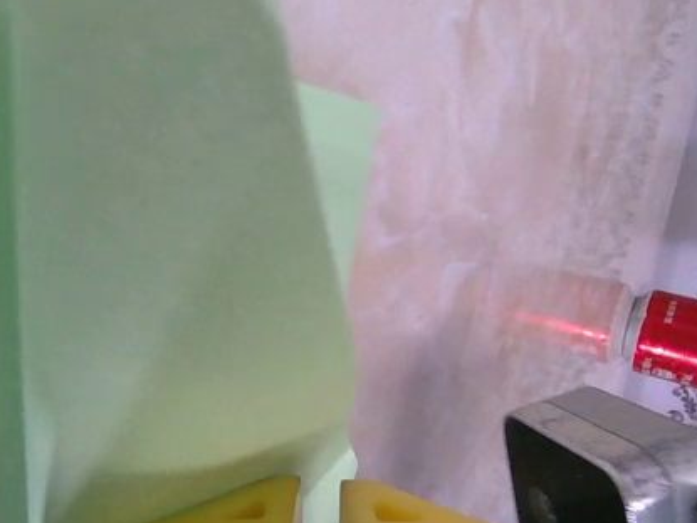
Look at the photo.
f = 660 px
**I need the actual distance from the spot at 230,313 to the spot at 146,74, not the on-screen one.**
3 cm

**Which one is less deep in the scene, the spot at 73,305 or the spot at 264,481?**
the spot at 73,305

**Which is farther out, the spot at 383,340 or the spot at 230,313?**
the spot at 383,340

